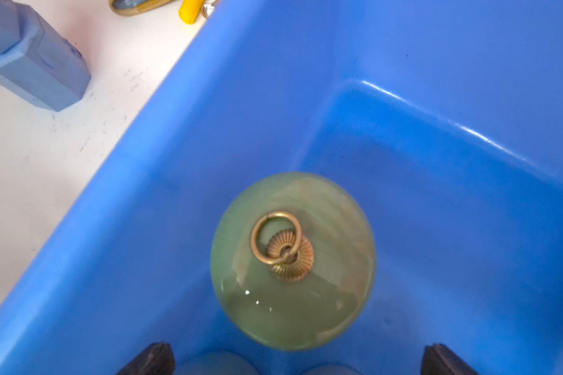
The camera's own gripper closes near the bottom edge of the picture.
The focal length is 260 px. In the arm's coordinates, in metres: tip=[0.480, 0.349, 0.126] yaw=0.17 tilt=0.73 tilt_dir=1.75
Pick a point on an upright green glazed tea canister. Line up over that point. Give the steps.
Upright green glazed tea canister: pixel (296, 314)
Spot straight below the gripper: (304, 347)
Error right in the picture ~ -0.004 m
Error up in the picture ~ 0.013 m
Picture right, in the arm's axes = (cos(yaw), sin(yaw)) = (cos(0.17), sin(0.17)) = (0.986, 0.169)
Picture up, in the arm's axes = (-sin(yaw), cos(yaw)) = (-0.169, 0.986)
Move = error right * picture right + error up * picture up = -0.004 * (0.986, 0.169) + 0.013 * (-0.169, 0.986) = (-0.006, 0.012) m
Goal = tip + move = (0.480, 0.349) + (-0.006, 0.012) = (0.474, 0.361) m
Distance to move = sqrt((-0.006)**2 + 0.012**2) = 0.013 m
Already lined up (within 0.02 m)? 0.013 < 0.02, so yes
